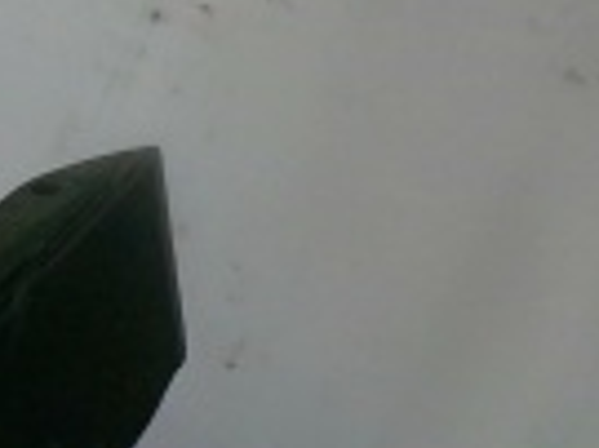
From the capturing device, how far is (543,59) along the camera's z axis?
288 mm

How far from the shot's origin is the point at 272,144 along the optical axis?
31.7cm

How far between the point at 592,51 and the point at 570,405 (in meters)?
0.111

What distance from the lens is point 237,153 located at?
321mm

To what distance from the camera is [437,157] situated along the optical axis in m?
0.301

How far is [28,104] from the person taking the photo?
0.342 metres

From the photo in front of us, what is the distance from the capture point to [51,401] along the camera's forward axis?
0.082 m

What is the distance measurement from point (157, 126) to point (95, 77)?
0.027 meters

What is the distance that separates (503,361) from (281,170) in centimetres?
9.3

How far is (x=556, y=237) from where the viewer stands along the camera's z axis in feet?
0.960

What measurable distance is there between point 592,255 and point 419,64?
8.1 centimetres

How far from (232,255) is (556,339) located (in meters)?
0.107

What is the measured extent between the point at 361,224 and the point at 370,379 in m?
0.049

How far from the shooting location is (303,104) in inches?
12.31

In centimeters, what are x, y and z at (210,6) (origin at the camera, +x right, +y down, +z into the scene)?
(-2.8, -7.1, 31.9)

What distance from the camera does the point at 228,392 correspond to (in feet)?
1.082

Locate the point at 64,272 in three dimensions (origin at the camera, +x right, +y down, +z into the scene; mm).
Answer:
(-18, 4, 83)

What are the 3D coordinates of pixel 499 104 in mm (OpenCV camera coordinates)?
(62, -37, 294)
